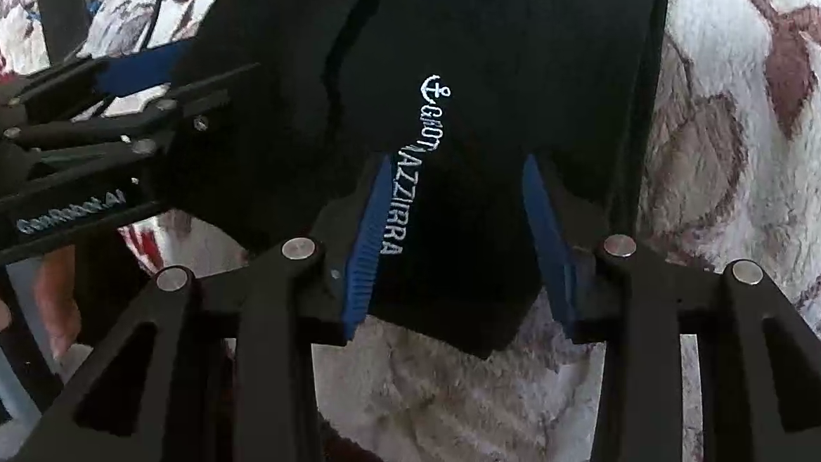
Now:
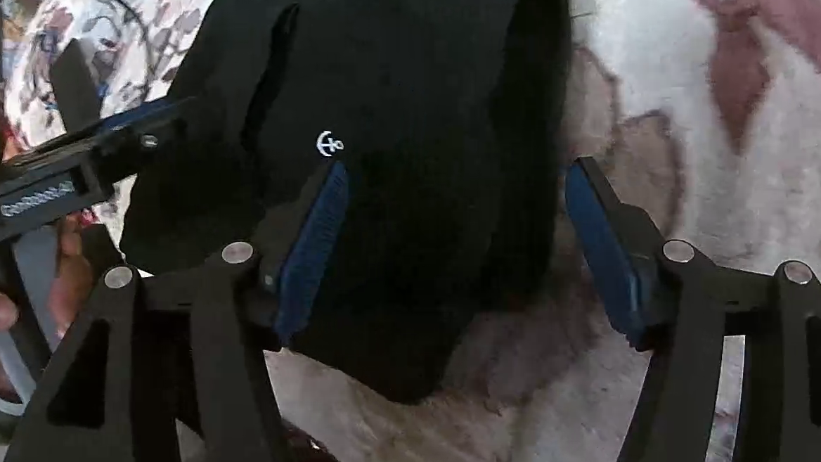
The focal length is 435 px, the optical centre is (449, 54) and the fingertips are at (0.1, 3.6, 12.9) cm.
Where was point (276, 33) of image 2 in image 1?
out of view
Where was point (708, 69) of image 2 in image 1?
[765, 67]
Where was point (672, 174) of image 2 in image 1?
[734, 149]
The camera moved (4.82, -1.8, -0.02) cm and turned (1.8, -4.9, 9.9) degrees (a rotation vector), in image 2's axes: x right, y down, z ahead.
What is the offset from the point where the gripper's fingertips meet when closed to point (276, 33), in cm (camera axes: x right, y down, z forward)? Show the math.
Same point in image 1: out of view, so can't triangulate
Estimated depth ≈ 16.9 cm
Right of the camera ≈ -7.1 cm
Down from the camera ≈ -0.9 cm
From the fingertips = (right, down, depth) - fingertips = (-7.1, -0.9, 16.9) - (0.1, 3.6, 12.9) = (-7.2, -4.5, 4.0) cm
Between the fingers? no
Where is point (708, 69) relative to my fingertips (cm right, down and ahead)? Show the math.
Same point in image 1: (765, 67)
Lens distortion: too large to triangulate
Estimated depth ≈ 12.6 cm
Right of the camera ≈ 8.6 cm
Down from the camera ≈ 0.5 cm
From the fingertips = (right, down, depth) - fingertips = (8.6, 0.5, 12.6) - (0.1, 3.6, 12.9) = (8.5, -3.1, -0.3) cm
Between the fingers? no
